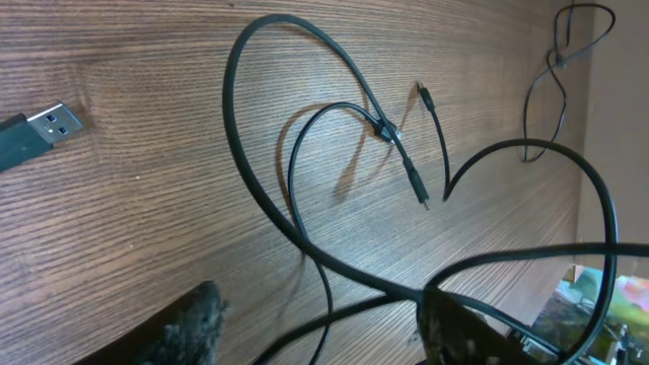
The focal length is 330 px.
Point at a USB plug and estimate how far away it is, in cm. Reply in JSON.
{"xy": [30, 135], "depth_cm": 12.7}
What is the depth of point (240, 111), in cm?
18.6
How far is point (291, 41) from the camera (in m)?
0.20
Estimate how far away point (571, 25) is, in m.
0.58
